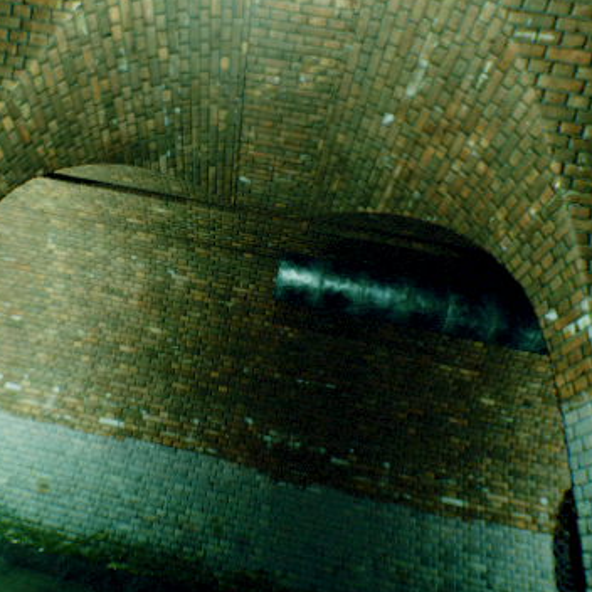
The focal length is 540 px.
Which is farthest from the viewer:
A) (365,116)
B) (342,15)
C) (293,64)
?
(365,116)

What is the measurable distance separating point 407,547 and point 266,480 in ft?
6.75

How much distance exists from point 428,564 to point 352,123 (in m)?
5.93

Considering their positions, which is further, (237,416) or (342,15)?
(237,416)

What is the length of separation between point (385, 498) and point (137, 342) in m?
4.25

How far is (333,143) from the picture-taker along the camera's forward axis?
5485 millimetres

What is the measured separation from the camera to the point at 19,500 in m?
7.19

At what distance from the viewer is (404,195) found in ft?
18.1

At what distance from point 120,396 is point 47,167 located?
4.37 metres

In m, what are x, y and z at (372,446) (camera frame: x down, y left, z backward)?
(2.17, -1.05, -8.28)

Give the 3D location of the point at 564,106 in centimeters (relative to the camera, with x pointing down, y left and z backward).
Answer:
(-132, -182, -395)

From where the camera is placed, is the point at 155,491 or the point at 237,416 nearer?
the point at 155,491

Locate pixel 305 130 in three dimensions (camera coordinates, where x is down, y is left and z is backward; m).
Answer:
(-1.68, -0.07, -5.41)

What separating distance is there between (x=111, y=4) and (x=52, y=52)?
59 centimetres

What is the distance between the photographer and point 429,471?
8.27m

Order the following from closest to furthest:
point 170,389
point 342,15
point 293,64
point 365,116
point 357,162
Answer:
point 342,15
point 293,64
point 365,116
point 357,162
point 170,389

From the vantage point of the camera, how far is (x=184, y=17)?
4.22 meters

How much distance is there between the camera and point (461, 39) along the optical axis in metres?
4.04

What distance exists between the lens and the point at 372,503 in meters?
7.98

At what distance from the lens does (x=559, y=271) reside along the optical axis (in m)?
4.14

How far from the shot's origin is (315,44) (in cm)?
452

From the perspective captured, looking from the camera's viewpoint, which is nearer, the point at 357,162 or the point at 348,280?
the point at 357,162

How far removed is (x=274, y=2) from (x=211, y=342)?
5.17 metres
